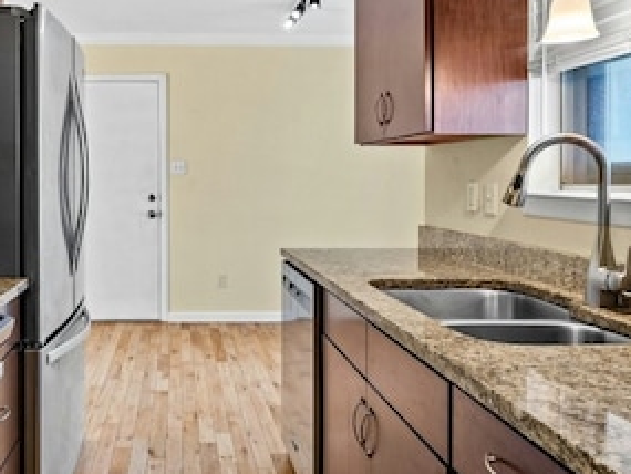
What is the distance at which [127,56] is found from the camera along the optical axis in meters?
5.13

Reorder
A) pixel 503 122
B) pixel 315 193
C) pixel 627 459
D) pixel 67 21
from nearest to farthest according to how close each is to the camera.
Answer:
pixel 627 459 < pixel 503 122 < pixel 67 21 < pixel 315 193

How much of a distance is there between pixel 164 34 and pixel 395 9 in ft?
10.3

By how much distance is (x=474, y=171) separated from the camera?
2.64 m

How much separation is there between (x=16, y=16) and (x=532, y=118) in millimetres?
1706

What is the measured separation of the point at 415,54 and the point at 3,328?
157 cm

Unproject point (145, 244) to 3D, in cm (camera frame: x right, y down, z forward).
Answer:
(-143, 6, 534)

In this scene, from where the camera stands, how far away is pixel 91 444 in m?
2.95

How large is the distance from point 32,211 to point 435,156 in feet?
5.72

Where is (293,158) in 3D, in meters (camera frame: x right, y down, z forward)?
(-0.21, -0.66, 5.52)

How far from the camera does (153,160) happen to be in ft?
17.3

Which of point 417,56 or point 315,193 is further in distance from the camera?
point 315,193

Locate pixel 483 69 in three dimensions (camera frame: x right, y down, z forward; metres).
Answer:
(0.53, -0.56, 2.28)

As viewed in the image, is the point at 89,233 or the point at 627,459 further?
the point at 89,233

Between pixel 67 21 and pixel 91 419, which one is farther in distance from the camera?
pixel 67 21

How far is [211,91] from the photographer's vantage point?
5307 millimetres

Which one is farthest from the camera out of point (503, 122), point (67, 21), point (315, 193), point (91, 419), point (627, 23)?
point (315, 193)

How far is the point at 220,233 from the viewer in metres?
5.45

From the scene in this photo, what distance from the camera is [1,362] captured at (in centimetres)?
161

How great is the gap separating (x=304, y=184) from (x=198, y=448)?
9.68 ft

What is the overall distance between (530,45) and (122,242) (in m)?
3.83

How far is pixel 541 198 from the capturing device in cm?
220

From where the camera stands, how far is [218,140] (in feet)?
17.6
